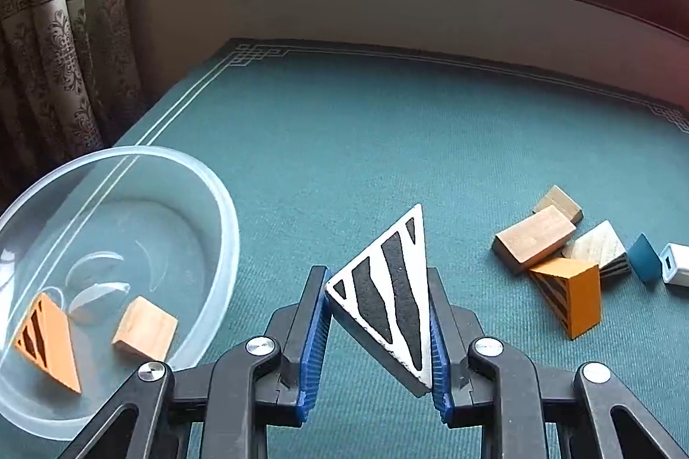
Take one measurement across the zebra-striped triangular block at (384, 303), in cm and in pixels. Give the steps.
True size ≈ 2.3 cm
Edges: (340, 307), (429, 299)
Size in the image = √((429 - 340)² + (307 - 299)²) = 89 px
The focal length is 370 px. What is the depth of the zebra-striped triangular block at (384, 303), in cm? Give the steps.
Distance from the camera = focal length · true size / size in the image = 370 · 2.3 / 89 = 9.6 cm
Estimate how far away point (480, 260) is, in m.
0.230
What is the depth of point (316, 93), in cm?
38.9
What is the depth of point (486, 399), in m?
0.062
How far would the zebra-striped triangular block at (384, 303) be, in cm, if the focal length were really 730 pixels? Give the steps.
Distance from the camera = focal length · true size / size in the image = 730 · 2.3 / 89 = 18.9 cm
